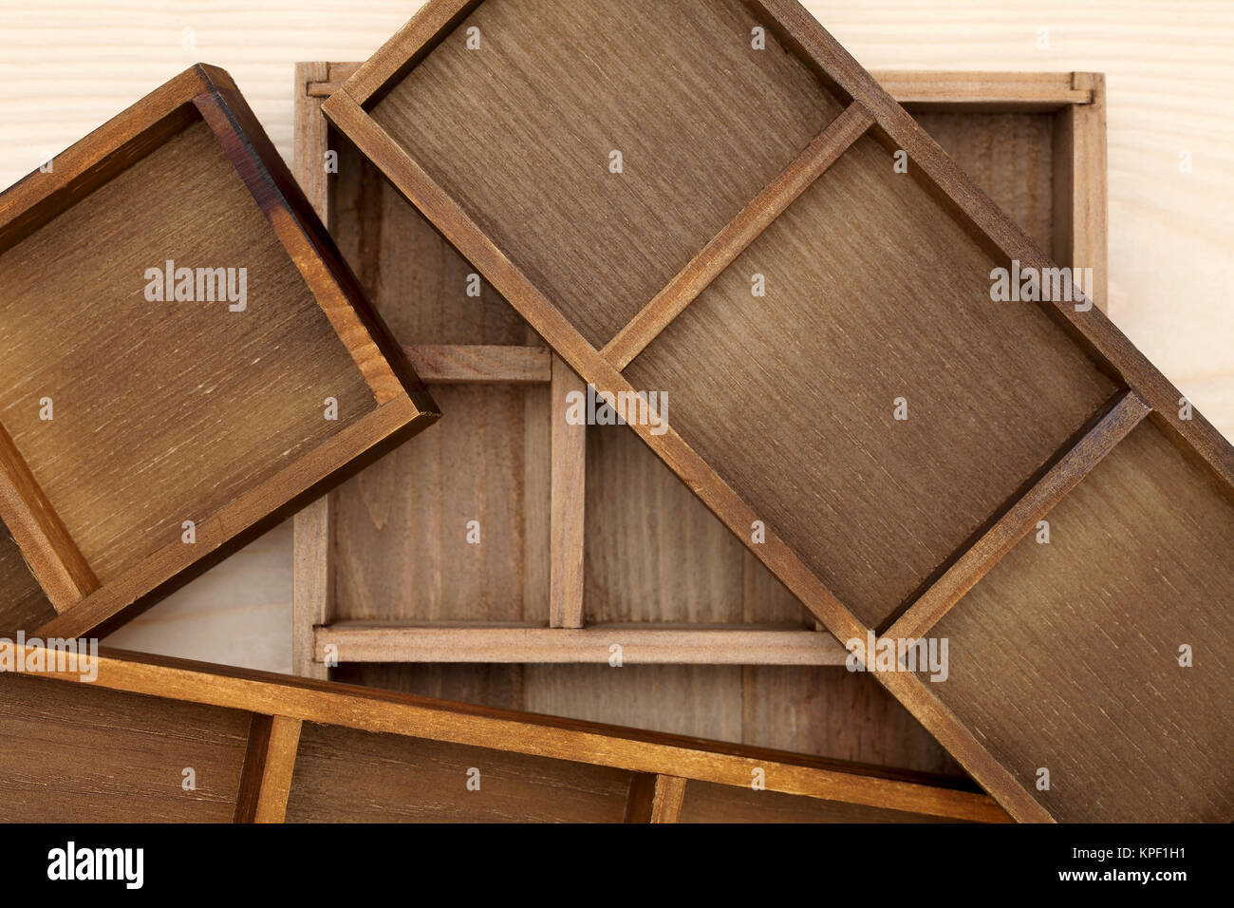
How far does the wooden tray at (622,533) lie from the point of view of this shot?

~0.375 m

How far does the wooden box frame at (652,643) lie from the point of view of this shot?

~0.354 m

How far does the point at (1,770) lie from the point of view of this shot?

~0.333 m

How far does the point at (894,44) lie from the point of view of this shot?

~0.376 m

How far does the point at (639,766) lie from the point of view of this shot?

~0.330 m

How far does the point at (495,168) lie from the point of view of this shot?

~0.340 m

